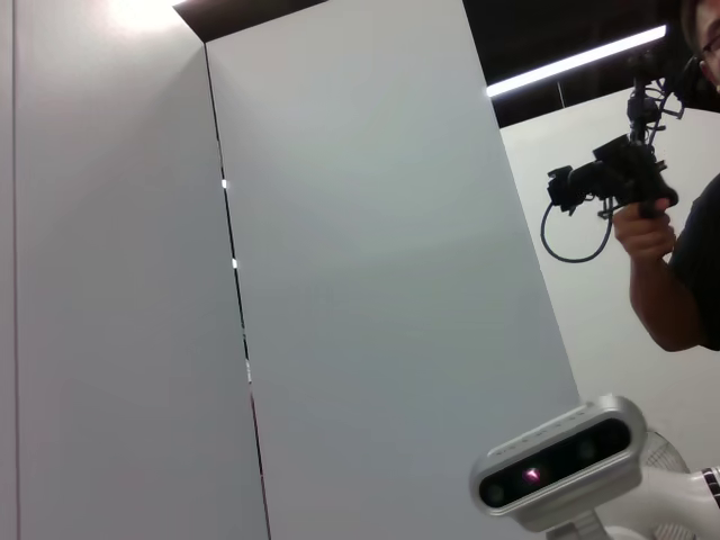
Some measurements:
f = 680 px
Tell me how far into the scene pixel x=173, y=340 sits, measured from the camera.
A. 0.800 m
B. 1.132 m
A.
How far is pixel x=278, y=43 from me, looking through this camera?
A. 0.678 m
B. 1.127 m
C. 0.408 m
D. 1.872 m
B.
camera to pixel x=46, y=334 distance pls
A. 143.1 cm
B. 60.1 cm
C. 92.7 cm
B.
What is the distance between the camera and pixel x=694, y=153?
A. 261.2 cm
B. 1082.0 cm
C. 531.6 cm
A.
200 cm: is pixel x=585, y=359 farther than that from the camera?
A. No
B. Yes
B.
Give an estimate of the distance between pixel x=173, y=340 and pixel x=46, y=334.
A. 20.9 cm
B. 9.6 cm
A.
